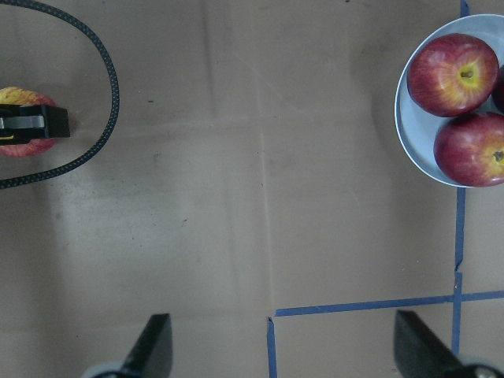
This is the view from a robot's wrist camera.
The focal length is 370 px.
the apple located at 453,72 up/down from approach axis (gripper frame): 5.8 in up
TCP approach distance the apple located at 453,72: 7.6 in
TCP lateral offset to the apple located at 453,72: 6.7 in to the right
